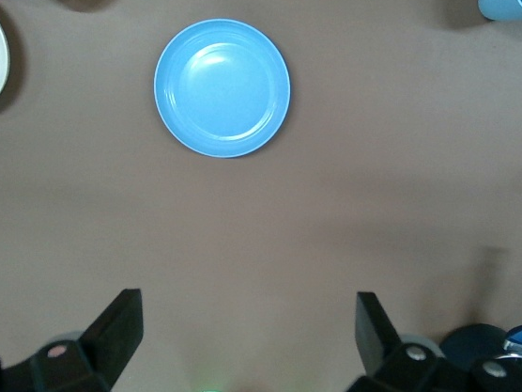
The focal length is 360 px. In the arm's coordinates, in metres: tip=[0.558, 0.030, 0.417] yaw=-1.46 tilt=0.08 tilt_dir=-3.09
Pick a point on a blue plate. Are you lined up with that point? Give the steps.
Blue plate: pixel (222, 86)
Where the gripper would land: (268, 153)
Gap right in the picture ≈ -0.066 m
Gap up in the picture ≈ 0.105 m
Picture right, in the arm's axes = (cos(yaw), sin(yaw)) = (cos(-1.46), sin(-1.46)) = (0.111, -0.994)
Picture up, in the arm's axes = (-sin(yaw), cos(yaw)) = (0.994, 0.111)
Move = gap right × picture right + gap up × picture up = -0.066 × (0.111, -0.994) + 0.105 × (0.994, 0.111) = (0.097, 0.077) m
Target = tip + move = (0.558, 0.030) + (0.097, 0.077) = (0.655, 0.107) m
Length of the move = √(0.097² + 0.077²) = 0.124 m
Lined up (within 0.02 m)? 0.124 ≥ 0.02, so no
